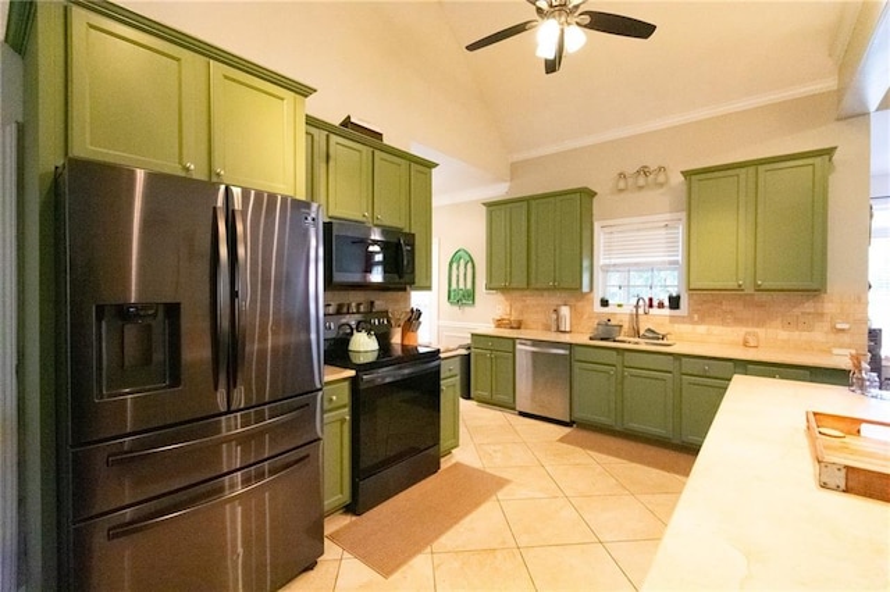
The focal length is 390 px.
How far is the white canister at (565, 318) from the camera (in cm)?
469.9
